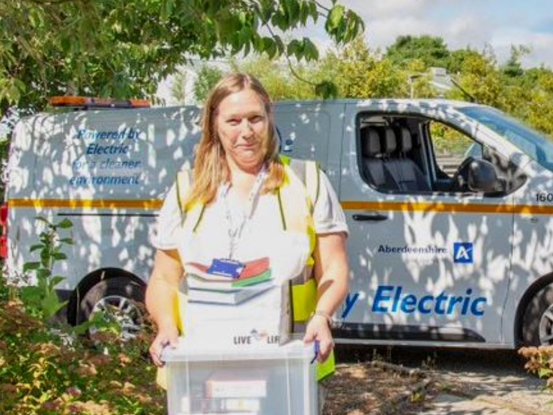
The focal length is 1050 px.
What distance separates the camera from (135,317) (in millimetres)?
7738

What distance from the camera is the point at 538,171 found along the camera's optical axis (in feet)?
23.2

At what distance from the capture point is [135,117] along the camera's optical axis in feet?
26.5

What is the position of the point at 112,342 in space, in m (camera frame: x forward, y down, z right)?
(4.89, 0.63, -0.76)

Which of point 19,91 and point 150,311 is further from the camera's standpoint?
point 19,91

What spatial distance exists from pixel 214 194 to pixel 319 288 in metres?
0.41

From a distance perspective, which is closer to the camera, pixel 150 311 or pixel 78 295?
pixel 150 311

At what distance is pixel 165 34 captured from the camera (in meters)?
7.42

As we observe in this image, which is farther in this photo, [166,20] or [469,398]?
[469,398]

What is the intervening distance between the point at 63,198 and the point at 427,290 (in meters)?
2.95

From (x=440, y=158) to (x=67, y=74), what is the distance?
163 inches

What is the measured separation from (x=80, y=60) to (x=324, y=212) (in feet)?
15.8

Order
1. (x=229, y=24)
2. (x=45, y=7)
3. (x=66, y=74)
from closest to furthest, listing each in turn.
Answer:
1. (x=229, y=24)
2. (x=45, y=7)
3. (x=66, y=74)

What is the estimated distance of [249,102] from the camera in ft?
10.0

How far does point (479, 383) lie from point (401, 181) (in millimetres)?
1574

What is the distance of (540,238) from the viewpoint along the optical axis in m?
7.00

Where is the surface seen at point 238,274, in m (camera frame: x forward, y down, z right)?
(2.88, 0.18, -0.11)

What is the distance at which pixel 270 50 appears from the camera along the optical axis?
5156mm

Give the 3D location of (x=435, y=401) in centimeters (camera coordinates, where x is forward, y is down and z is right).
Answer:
(653, 120, 99)

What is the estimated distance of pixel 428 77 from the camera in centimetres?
4131

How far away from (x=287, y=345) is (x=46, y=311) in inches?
104

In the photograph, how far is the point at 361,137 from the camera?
7.62 meters

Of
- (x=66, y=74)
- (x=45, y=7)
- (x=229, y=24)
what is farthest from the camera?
(x=66, y=74)
